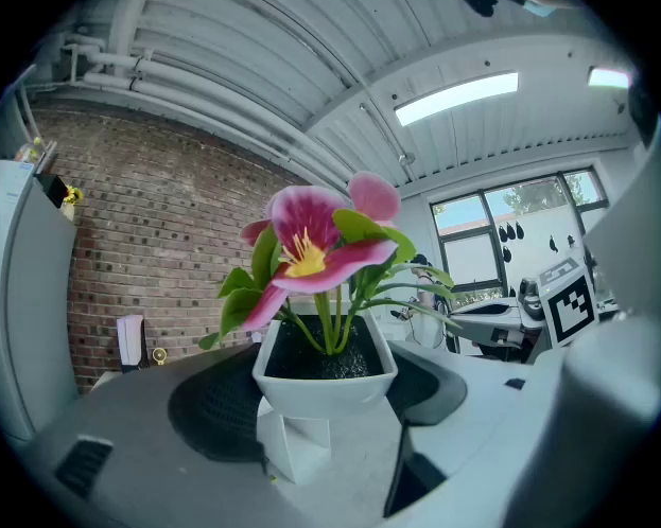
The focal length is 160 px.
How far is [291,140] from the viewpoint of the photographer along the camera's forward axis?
1.318 m

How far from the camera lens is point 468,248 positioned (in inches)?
87.87

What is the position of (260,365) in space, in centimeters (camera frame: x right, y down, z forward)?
(-3.9, 5.7, 7.6)

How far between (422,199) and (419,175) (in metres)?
0.428

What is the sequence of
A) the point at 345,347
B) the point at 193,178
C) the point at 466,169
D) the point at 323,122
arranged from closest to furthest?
1. the point at 345,347
2. the point at 193,178
3. the point at 323,122
4. the point at 466,169

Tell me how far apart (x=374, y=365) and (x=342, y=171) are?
198.0 centimetres

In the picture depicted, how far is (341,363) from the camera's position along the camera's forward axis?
3.35 inches

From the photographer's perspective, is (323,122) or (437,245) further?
(437,245)

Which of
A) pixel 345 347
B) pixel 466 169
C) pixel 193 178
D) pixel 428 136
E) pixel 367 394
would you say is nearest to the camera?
pixel 367 394

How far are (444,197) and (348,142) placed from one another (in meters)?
1.967

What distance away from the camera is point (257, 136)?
3.722 ft

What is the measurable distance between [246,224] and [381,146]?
1919mm

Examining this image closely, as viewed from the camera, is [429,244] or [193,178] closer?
[193,178]

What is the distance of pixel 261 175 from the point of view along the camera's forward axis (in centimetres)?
134.5

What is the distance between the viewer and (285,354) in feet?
0.287

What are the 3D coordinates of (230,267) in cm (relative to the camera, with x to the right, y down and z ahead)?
(-71.2, 2.7, 103.4)

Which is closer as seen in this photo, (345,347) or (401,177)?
(345,347)

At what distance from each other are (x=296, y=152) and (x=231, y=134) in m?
0.648

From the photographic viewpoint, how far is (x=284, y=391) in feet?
0.226

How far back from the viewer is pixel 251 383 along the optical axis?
7.5 centimetres

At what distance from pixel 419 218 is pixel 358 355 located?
2.953 meters

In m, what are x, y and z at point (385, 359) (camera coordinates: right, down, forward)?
(0.032, 0.055, 0.082)

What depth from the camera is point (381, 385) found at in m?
0.071
